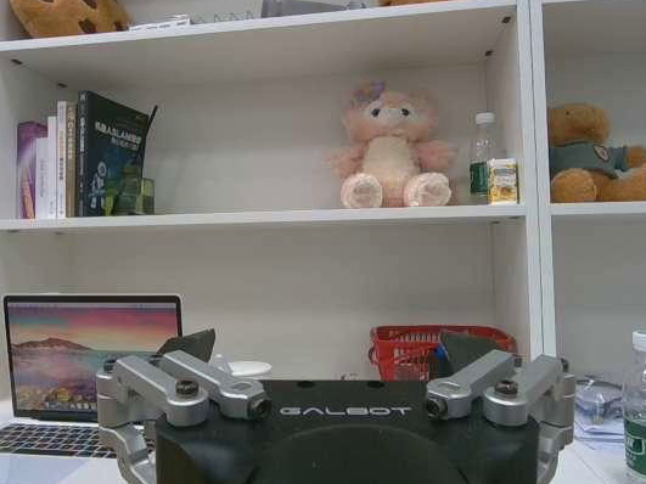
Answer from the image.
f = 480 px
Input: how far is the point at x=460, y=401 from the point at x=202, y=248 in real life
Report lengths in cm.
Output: Roughly 100.4 centimeters in a straight line.
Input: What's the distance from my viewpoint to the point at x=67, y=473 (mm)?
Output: 572 millimeters or so.
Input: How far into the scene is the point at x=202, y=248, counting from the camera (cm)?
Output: That's 107.5 centimeters.
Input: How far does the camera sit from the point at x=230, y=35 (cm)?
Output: I'd say 85.0 centimeters.
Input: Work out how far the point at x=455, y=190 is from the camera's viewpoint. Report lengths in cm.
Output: Looks like 96.2 centimeters.
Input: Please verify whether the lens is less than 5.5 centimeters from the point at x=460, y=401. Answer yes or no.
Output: no
